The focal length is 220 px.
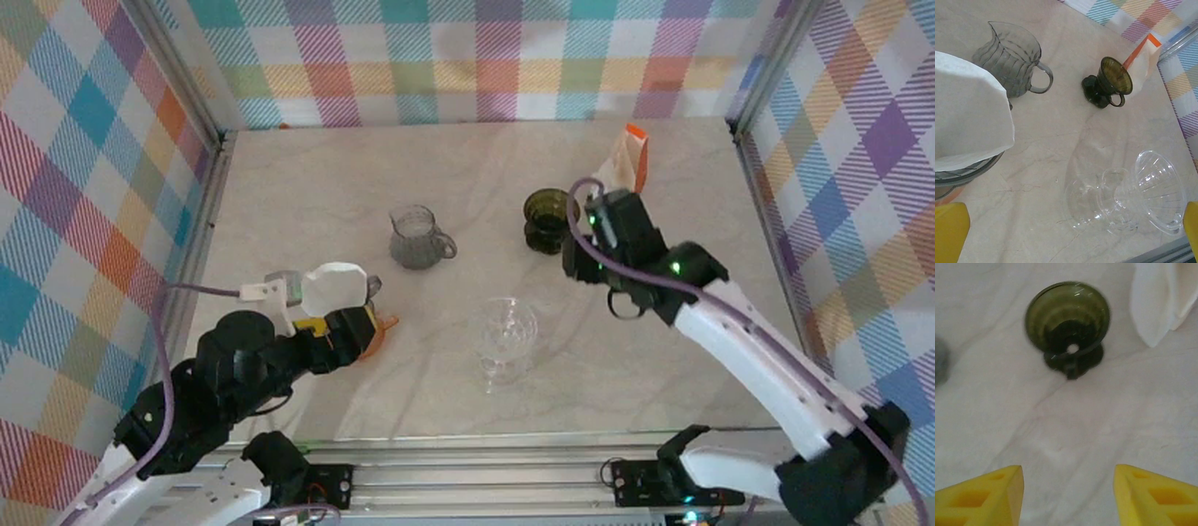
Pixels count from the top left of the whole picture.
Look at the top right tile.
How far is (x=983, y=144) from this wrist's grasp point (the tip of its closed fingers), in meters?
0.124

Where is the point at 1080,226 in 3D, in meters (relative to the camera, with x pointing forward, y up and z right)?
(0.383, -0.169, 0.025)

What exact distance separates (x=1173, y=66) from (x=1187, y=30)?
145mm

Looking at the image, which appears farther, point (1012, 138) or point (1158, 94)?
point (1158, 94)

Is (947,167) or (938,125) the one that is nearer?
(947,167)

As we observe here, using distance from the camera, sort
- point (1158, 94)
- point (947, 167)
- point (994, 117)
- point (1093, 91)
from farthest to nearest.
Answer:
point (1158, 94) > point (1093, 91) > point (994, 117) > point (947, 167)

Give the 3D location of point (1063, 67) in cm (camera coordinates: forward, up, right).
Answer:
(53.5, 15.8, -0.6)

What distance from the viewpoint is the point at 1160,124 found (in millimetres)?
712

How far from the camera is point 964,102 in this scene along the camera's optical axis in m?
0.191

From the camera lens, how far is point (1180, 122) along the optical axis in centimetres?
85.5

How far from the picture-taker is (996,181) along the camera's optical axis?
1.087 ft

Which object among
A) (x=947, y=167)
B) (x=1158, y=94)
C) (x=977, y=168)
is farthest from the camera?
(x=1158, y=94)

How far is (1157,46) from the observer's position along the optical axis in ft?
2.071

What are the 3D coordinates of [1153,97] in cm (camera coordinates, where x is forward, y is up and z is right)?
(76.6, 12.2, 31.6)

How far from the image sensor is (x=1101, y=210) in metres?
0.413

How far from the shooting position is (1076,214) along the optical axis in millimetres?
387

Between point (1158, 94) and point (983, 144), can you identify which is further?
point (1158, 94)

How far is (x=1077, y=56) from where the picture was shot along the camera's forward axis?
58.7 cm

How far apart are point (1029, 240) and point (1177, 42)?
92.2 cm

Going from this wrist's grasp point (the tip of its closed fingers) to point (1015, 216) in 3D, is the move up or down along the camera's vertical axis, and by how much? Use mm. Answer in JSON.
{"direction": "down", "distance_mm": 92}

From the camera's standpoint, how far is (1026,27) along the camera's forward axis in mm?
512

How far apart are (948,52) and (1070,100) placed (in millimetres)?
255

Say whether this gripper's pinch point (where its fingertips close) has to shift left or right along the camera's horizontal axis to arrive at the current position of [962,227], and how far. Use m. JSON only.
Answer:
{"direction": "left", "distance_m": 0.047}

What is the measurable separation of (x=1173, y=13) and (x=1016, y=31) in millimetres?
669

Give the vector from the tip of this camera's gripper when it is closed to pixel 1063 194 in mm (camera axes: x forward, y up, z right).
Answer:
(297, -79, -8)

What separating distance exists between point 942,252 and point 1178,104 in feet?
3.136

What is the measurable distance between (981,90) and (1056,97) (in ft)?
0.963
